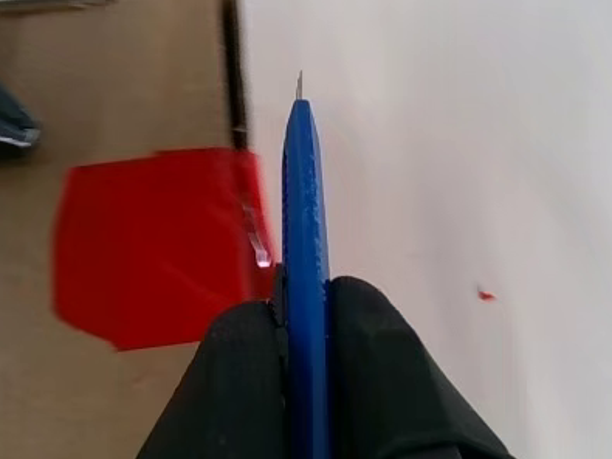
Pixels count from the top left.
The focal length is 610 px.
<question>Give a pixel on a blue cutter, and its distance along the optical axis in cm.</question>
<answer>301,345, 7 cm</answer>
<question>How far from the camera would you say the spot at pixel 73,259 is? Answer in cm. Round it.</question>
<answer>13</answer>
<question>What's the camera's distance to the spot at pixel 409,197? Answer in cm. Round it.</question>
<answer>20</answer>
